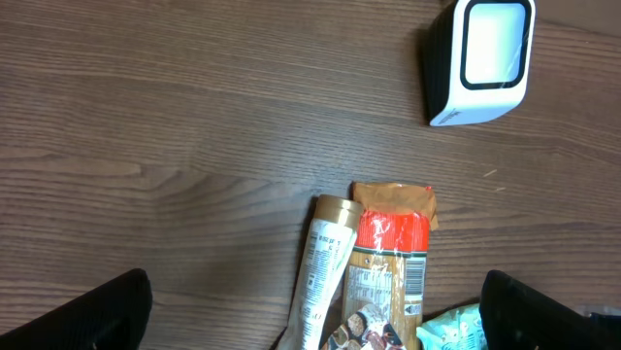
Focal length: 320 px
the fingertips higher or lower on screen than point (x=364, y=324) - higher
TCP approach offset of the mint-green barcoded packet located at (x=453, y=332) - 0.16 meters
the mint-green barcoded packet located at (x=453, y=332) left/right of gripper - right
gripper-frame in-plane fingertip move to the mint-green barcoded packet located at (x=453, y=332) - right by 0.15 meters, down by 0.23 meters
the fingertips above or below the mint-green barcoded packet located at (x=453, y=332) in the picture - above
